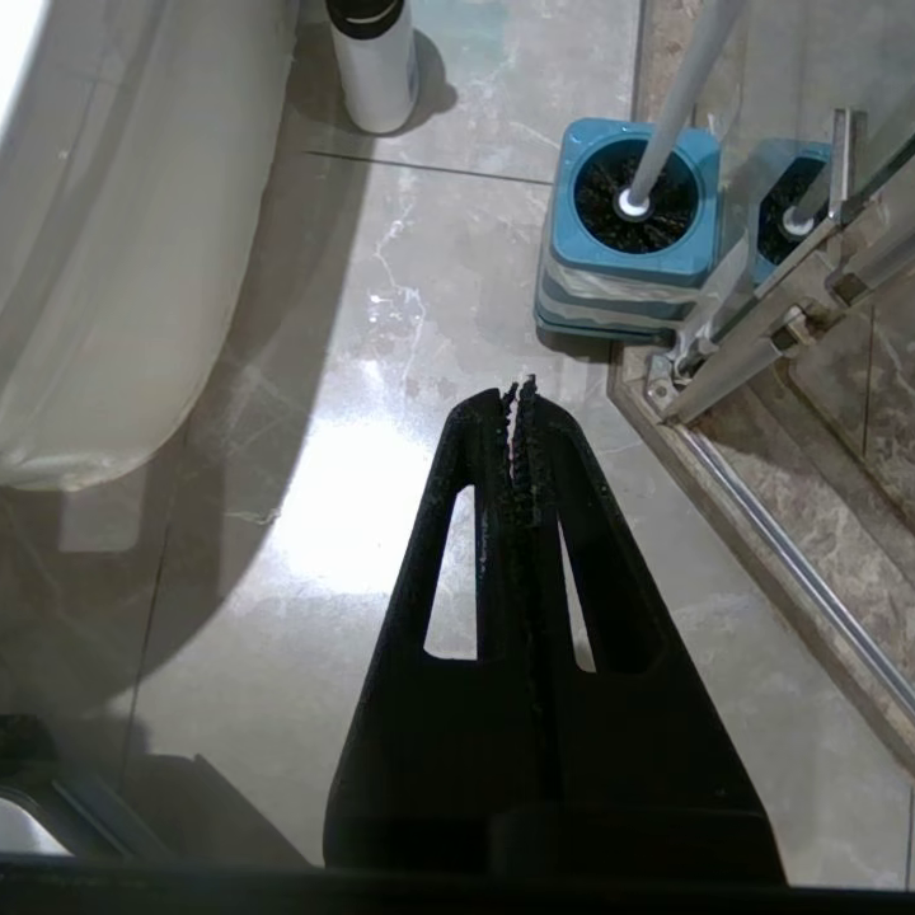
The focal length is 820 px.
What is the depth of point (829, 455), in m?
0.623
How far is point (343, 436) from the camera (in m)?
0.664
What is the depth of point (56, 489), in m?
0.665
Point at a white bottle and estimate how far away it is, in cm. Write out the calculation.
Position in the image: (375, 46)
Opposite edges: (339, 69), (416, 58)
Apparent size = sqrt((416 - 339)^2 + (69 - 58)^2) = 78 px
Physical size ≈ 6.0 cm
Depth = focal length * physical size / apparent size = 820 * 6.0 / 78 = 63.1 cm
